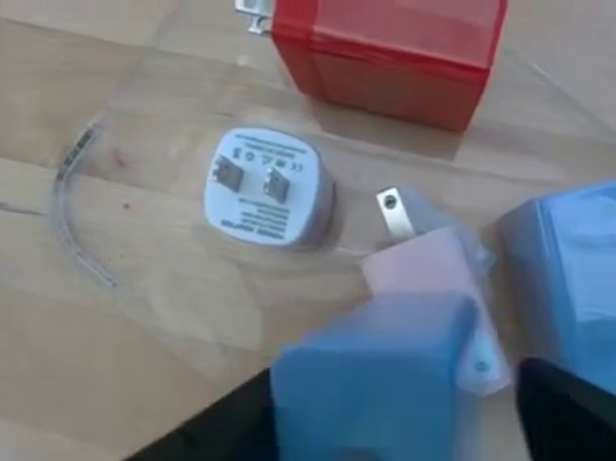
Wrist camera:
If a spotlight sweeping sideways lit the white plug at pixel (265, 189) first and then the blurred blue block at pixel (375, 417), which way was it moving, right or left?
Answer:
Right
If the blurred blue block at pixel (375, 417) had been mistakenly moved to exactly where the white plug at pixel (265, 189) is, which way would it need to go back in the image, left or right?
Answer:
Right
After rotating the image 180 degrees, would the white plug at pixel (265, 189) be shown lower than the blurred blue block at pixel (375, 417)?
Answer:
Yes
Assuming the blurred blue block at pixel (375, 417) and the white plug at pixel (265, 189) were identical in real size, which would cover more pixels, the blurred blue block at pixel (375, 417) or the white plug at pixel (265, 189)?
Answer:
The blurred blue block
